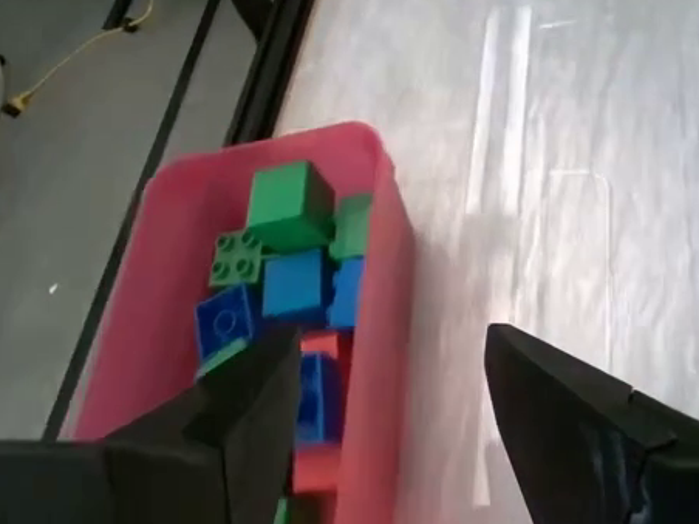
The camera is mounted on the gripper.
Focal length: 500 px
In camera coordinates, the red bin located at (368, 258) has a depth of 18cm.
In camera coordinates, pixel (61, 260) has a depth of 178cm.
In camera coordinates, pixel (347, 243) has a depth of 23cm.
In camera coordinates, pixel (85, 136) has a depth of 204cm.
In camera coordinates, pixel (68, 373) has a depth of 154cm.
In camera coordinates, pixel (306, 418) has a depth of 19cm.
